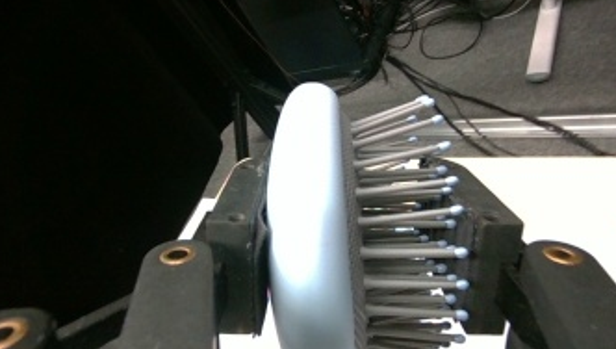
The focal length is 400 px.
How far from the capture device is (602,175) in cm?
37.6

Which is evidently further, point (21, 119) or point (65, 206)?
point (65, 206)

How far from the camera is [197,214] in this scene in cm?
61.5

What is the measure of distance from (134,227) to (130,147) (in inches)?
10.15

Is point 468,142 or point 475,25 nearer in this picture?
point 468,142

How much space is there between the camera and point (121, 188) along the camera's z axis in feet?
4.122

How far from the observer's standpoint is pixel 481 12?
1.632 m

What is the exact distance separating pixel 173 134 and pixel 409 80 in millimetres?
921

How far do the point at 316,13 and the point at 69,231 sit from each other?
113.2cm

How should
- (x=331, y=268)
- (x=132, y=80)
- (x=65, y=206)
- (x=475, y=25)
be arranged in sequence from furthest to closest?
(x=475, y=25) → (x=132, y=80) → (x=65, y=206) → (x=331, y=268)

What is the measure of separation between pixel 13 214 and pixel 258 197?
1.199m

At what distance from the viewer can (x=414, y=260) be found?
8.5 centimetres

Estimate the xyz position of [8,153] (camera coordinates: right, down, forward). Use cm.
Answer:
(-74.3, -5.4, 100.2)

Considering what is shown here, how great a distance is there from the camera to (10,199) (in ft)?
3.335

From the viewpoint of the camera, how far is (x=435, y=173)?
0.293 feet

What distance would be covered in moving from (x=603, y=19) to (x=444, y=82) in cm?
53.9

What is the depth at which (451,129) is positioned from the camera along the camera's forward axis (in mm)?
1334

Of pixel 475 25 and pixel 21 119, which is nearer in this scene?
pixel 21 119

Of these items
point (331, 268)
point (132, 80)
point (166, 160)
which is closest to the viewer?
point (331, 268)

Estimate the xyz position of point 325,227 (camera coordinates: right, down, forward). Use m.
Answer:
(0.003, 0.009, 0.073)

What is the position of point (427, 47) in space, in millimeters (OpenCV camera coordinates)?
(503, -534, 1666)

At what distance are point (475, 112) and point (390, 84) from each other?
0.413 m

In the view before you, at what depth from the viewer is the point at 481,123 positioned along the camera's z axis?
4.243ft
